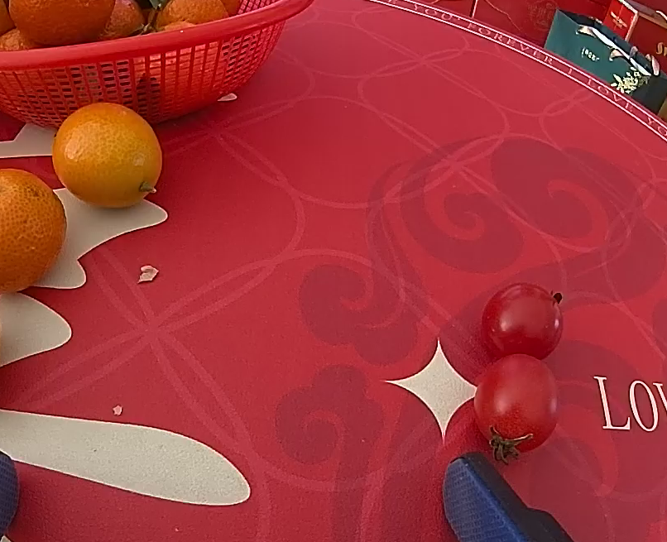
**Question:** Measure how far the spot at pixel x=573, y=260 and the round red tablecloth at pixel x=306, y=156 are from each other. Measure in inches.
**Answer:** 4.3 in.

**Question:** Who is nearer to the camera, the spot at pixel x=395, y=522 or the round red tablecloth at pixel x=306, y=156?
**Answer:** The spot at pixel x=395, y=522.

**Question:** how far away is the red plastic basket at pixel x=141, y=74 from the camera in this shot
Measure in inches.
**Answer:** 6.0 in.

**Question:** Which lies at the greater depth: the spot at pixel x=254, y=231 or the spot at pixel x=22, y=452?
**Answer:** The spot at pixel x=254, y=231.

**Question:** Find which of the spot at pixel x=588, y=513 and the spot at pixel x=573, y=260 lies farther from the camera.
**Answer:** The spot at pixel x=573, y=260.

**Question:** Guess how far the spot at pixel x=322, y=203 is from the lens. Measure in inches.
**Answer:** 6.9 in.

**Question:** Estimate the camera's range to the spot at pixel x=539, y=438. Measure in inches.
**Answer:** 4.5 in.

